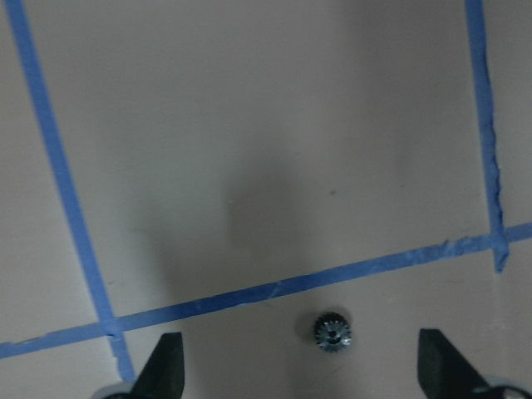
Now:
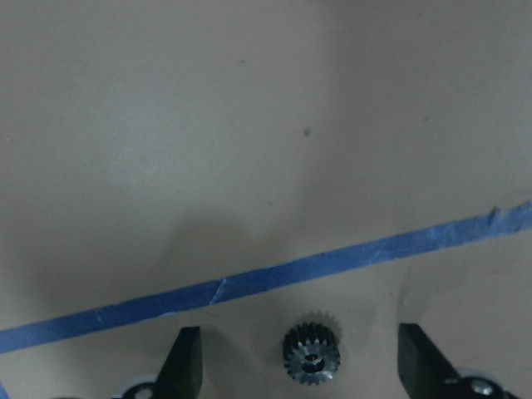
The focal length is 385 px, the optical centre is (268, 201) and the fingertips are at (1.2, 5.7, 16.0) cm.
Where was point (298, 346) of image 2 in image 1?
[324, 325]
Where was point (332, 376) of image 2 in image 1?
[346, 347]
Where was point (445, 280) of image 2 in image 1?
[417, 286]
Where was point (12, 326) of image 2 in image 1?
[143, 310]
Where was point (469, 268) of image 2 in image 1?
[432, 278]
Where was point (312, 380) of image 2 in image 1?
[333, 349]
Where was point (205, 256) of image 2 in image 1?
[268, 267]
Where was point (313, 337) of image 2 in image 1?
[334, 320]
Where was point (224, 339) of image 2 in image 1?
[277, 321]
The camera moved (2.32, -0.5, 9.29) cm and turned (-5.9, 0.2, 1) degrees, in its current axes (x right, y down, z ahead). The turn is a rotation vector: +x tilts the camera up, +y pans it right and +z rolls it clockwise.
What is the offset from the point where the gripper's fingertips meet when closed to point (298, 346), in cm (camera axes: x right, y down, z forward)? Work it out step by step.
Match in image 1: (324, 325)
Lens distortion: small
Without the rotation = (324, 325) rotated by (5.9, -0.2, -1) degrees = (323, 282)
Parallax in y = 282 − 346 = -64 px
Pixels from centre = 282 − 201 = 81 px
Depth = (focal length × move down − pixels from centre × move ahead) / parallax = (385 × (-0.5) − 81 × 9.29) / (-64) = (-192.5 − 752.49) / (-64) = -944.99 / (-64) = 14.8 cm
Right of the camera = (x − centre x) × depth / focal length = (298 − 268) × 14.8 / 385 = 1.2 cm
Down from the camera = (y − centre y) × depth / focal length = (346 − 201) × 14.8 / 385 = 5.6 cm
From the fingertips = (right, down, depth) − fingertips = (1.2, 5.6, 14.8) − (1.2, 5.7, 16.0) = (0.0, -0.1, -1.2) cm
Between the fingers? yes
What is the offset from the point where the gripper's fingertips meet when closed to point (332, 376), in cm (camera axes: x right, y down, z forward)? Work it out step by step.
Match in image 1: (346, 347)
Lens distortion: small
Without the rotation = (346, 347) rotated by (5.9, -0.2, -1) degrees = (344, 302)
Parallax in y = 302 − 376 = -74 px
Pixels from centre = 302 − 201 = 101 px
Depth = (focal length × move down − pixels from centre × move ahead) / parallax = (385 × (-0.5) − 101 × 9.29) / (-74) = (-192.5 − 938.29) / (-74) = -1130.79 / (-74) = 15.3 cm
Right of the camera = (x − centre x) × depth / focal length = (332 − 268) × 15.3 / 385 = 2.5 cm
Down from the camera = (y − centre y) × depth / focal length = (376 − 201) × 15.3 / 385 = 7.0 cm
From the fingertips = (right, down, depth) − fingertips = (2.5, 7.0, 15.3) − (1.2, 5.7, 16.0) = (1.3, 1.3, -0.7) cm
Between the fingers? maybe
